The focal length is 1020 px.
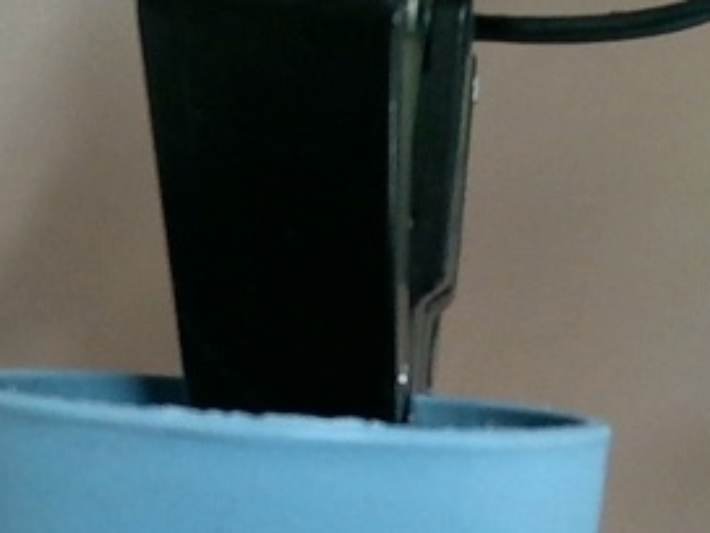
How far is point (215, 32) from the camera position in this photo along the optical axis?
12.5 centimetres

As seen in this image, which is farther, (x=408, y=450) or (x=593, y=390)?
(x=593, y=390)

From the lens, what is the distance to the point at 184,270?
0.14 meters

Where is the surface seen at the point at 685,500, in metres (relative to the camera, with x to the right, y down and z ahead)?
(0.202, 0.144, 0.614)

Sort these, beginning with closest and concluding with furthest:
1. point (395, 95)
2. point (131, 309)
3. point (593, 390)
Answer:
point (395, 95)
point (131, 309)
point (593, 390)

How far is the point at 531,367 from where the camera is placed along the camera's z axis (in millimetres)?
579

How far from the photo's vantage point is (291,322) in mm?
140

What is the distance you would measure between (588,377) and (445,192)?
459 millimetres

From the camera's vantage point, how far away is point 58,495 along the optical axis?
0.301 feet

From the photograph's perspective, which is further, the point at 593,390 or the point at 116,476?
the point at 593,390

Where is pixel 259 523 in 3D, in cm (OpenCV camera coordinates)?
(-0.9, 2.3, 8.8)

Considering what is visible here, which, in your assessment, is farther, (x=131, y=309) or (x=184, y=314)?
(x=131, y=309)

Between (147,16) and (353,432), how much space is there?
63 millimetres

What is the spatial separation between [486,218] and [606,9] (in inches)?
5.58

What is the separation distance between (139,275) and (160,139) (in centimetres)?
38.3

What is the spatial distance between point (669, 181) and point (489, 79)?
133 mm

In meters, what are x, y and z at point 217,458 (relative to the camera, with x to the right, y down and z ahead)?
(-0.012, 0.017, 0.088)

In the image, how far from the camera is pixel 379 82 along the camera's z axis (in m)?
0.12

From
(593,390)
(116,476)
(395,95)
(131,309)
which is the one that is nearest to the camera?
(116,476)

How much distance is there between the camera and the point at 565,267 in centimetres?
58.9

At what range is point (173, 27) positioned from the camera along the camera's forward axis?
0.12 m

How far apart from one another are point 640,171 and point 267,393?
504mm

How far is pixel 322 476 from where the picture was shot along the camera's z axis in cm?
8.9
